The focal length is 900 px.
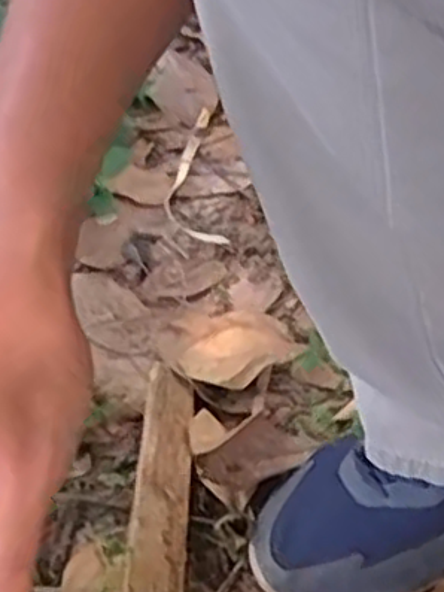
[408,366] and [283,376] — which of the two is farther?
[283,376]

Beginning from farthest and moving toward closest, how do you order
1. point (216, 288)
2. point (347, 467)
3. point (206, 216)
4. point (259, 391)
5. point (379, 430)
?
point (206, 216)
point (216, 288)
point (259, 391)
point (347, 467)
point (379, 430)

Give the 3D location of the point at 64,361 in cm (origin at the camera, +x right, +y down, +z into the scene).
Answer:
(-5.2, 2.2, 30.7)

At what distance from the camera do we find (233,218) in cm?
83.1

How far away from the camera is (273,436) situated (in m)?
0.64

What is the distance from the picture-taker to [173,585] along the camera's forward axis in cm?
54.5

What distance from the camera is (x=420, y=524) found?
0.54 meters

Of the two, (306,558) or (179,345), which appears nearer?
(306,558)

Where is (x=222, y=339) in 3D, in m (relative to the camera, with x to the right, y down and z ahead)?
(0.001, 0.033, 0.697)

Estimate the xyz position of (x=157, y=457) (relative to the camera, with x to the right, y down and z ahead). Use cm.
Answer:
(-4.3, 10.8, 61.0)

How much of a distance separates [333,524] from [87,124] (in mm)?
309

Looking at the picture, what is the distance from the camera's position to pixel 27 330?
30.6 cm

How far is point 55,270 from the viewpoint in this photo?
0.32 m

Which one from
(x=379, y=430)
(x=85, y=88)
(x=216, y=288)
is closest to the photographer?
(x=85, y=88)

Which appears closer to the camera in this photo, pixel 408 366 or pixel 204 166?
pixel 408 366

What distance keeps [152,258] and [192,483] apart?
0.24 metres

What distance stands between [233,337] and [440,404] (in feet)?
0.86

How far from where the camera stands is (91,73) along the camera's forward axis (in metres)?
0.35

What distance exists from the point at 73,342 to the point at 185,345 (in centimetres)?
39.2

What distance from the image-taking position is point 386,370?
44.8 centimetres

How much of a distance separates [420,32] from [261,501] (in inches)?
15.23

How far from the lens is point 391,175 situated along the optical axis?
33.3 cm

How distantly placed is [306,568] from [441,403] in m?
0.15
